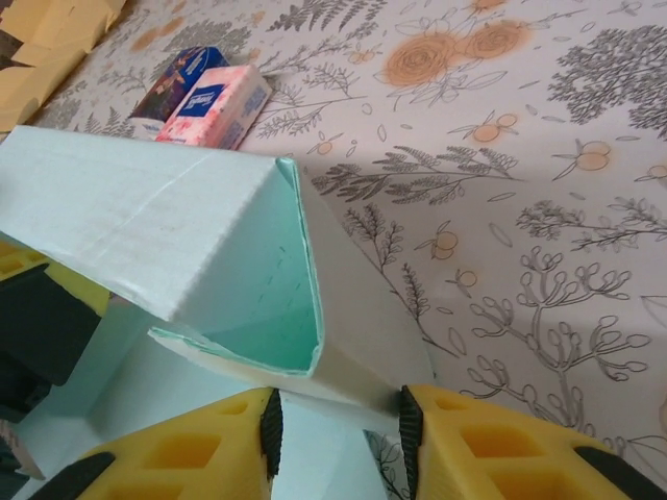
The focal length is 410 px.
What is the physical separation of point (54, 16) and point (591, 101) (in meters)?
0.78

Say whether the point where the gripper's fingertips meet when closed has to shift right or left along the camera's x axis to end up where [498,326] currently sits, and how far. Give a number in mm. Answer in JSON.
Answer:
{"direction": "right", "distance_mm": 58}

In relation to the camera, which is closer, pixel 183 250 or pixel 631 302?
pixel 183 250

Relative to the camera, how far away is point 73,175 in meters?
0.12

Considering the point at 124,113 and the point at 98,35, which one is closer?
the point at 124,113

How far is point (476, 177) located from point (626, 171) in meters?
0.06

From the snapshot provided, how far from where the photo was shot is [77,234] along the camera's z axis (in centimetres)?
9.8

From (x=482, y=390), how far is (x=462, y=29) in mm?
203

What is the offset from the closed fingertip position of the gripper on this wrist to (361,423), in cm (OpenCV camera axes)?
(0.7, 2.0, 3.7)

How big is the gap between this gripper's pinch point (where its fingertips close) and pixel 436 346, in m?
0.07

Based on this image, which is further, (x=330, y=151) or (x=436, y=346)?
(x=330, y=151)

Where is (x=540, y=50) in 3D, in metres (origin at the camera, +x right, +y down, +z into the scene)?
(0.103, -0.101, 0.204)

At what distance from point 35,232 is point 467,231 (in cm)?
15.0

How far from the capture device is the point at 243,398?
0.271 ft

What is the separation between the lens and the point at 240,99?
0.865 ft

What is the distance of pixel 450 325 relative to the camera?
156 mm

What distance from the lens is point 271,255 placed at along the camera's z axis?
0.278ft

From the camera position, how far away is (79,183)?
0.364 feet

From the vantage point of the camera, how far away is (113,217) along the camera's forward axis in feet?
0.31

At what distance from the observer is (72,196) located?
109 millimetres

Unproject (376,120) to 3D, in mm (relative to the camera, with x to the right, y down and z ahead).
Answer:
(23, -73, 230)

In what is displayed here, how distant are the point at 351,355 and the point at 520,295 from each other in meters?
0.10

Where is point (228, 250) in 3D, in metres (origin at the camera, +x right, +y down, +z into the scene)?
(-0.020, 0.000, 0.077)

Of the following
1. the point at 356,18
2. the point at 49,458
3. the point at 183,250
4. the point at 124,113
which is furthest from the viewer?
the point at 124,113

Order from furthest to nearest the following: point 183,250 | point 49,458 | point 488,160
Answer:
point 49,458 → point 488,160 → point 183,250

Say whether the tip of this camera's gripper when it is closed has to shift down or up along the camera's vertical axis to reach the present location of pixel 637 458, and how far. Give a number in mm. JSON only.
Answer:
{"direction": "down", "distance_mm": 24}
